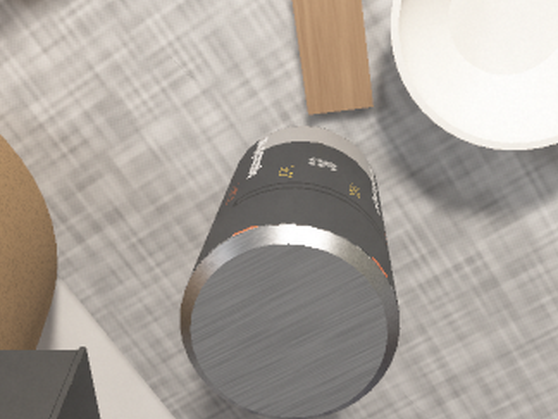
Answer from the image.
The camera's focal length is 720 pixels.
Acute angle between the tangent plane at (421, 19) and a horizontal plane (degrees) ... 40
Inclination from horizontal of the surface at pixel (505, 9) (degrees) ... 0
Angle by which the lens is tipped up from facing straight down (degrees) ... 21
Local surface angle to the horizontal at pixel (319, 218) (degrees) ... 90
